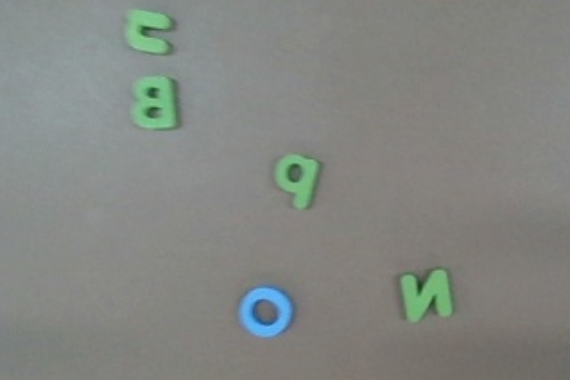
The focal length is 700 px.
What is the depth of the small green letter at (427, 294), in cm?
46.2
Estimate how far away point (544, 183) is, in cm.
45.3
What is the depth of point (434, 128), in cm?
44.3
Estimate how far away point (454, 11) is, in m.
0.431
